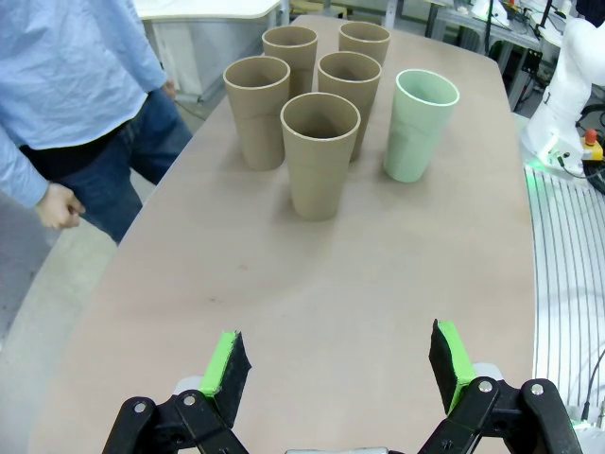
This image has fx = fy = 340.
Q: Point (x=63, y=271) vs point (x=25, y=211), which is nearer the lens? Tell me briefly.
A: In the depth comparison of point (x=63, y=271) and point (x=25, y=211), the closer one is point (x=63, y=271).
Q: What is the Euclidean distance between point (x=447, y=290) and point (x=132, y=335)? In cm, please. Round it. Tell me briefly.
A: The segment joining point (x=447, y=290) and point (x=132, y=335) has a length of 41cm.
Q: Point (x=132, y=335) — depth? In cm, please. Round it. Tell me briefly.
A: Point (x=132, y=335) is at a depth of 38cm.
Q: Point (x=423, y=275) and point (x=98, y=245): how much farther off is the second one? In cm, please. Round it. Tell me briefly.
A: Relative to the camera, point (x=98, y=245) is deeper than point (x=423, y=275) by 108cm.
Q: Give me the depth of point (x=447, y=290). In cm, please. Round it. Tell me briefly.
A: The depth of point (x=447, y=290) is 42cm.
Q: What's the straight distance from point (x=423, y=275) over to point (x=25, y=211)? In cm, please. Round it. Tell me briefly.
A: The distance separating point (x=423, y=275) and point (x=25, y=211) is roughly 225cm.
